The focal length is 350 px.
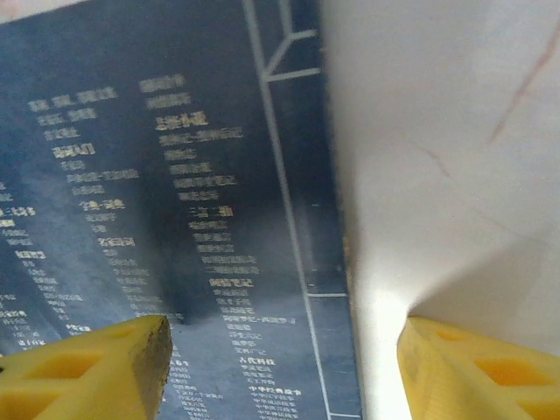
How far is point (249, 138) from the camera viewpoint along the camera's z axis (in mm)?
69

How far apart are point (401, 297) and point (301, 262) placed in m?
0.027

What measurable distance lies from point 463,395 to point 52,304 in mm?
119

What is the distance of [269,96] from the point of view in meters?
0.064

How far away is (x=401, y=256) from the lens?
0.079 meters

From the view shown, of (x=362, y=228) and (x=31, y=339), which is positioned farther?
(x=31, y=339)

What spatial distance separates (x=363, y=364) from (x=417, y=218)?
0.053 m

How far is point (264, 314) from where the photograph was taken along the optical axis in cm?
9.2

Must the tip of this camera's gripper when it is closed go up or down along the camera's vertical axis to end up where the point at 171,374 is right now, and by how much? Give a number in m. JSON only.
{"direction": "down", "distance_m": 0.023}

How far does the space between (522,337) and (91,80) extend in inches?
4.46

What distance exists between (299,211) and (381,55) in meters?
0.034

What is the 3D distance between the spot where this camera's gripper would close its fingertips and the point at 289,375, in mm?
19

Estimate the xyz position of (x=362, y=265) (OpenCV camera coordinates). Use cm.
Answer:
(2.0, 1.3, 8.3)

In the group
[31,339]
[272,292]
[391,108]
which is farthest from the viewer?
[31,339]

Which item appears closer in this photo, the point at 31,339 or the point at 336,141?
the point at 336,141

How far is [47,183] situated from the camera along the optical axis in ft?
0.282

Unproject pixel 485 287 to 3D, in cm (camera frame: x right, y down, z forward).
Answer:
(4.7, 1.8, 7.7)

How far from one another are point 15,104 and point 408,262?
0.316 ft

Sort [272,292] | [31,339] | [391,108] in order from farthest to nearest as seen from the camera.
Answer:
[31,339]
[272,292]
[391,108]

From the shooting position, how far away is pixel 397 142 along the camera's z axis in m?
0.066

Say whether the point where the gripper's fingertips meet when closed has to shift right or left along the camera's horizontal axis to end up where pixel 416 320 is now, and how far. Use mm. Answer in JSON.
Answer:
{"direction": "right", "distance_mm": 33}

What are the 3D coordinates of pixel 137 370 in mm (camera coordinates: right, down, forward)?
(-31, 35, 75)

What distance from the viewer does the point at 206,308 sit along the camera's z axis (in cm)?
9.6

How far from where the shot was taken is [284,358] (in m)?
0.099

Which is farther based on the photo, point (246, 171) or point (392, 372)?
point (392, 372)

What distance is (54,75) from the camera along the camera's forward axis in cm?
7.1

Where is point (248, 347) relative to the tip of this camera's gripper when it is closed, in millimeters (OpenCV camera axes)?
(-10, 7, 7)
